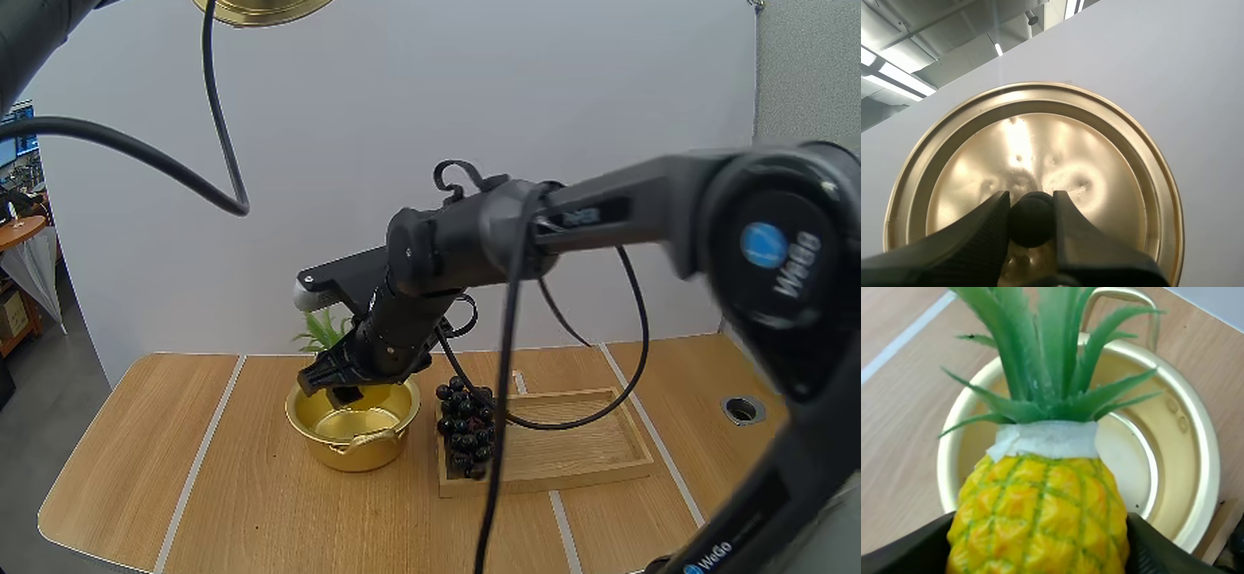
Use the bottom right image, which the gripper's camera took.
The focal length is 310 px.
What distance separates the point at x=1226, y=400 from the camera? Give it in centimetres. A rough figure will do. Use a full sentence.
The point at x=1226, y=400 is at a depth of 25 centimetres.
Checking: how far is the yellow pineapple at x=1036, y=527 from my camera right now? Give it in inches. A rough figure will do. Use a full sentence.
The camera is separated from the yellow pineapple at x=1036, y=527 by 3 inches.
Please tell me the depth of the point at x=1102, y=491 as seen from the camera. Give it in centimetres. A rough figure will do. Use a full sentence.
The depth of the point at x=1102, y=491 is 9 centimetres.
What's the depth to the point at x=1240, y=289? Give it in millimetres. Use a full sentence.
In camera coordinates, the point at x=1240, y=289 has a depth of 289 millimetres.
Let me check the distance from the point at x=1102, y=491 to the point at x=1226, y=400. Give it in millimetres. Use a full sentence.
The 3D distance between the point at x=1102, y=491 and the point at x=1226, y=400 comes to 214 millimetres.
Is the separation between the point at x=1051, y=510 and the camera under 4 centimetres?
no
